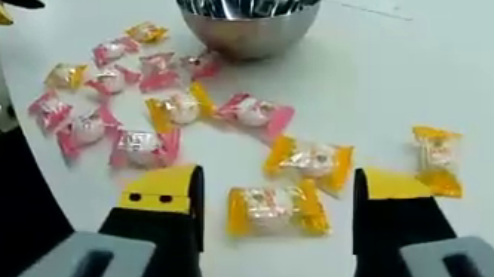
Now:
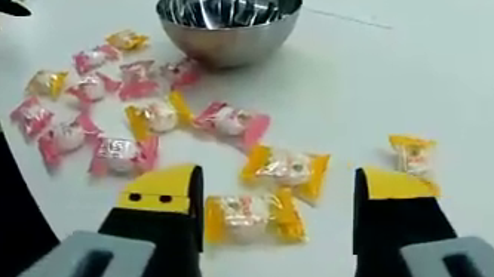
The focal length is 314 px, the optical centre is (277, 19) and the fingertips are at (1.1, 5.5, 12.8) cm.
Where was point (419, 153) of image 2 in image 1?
[443, 144]
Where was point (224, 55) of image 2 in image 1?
[246, 46]
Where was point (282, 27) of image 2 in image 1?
[303, 18]
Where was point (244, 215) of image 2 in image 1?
[268, 207]
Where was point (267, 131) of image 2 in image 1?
[291, 122]
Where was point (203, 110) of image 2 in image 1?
[226, 101]
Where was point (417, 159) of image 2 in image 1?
[440, 150]
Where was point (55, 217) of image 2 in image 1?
[72, 210]
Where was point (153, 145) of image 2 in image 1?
[174, 137]
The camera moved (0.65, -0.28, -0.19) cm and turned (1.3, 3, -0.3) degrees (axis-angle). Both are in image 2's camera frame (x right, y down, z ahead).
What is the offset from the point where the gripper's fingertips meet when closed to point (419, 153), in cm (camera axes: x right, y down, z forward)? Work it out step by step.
In image 1: (443, 144)
Lens distortion: too large to triangulate
Estimated depth: about 25.3 cm
Right of the camera: about 13.3 cm
Down from the camera: about 12.5 cm
From the fingertips = (right, down, depth) - fingertips = (13.3, 12.5, 25.3) - (1.1, 5.5, 12.8) = (12.2, 7.0, 12.5) cm
If I closed now, would that point be between the fingertips? no
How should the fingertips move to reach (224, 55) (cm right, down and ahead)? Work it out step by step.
In image 1: (246, 46)
Lens distortion: small
With the camera's turn undone = (246, 46) rotated by (-1.3, -3, 0.3) degrees = (229, 53)
Shift in x = 229 - 224 = 5 px, too small to triangulate
Estimated depth: about 36.6 cm
Right of the camera = (x - centre x) * depth / focal length = (224 - 277) * 36.6 / 314 = -6.2 cm
Down from the camera = (y - centre y) * depth / focal length = (55 - 19) * 36.6 / 314 = 4.2 cm
From the fingertips = (right, down, depth) - fingertips = (-6.2, 4.2, 36.6) - (1.1, 5.5, 12.8) = (-7.3, -1.3, 23.8) cm
If I closed now, would that point be between the fingertips? no
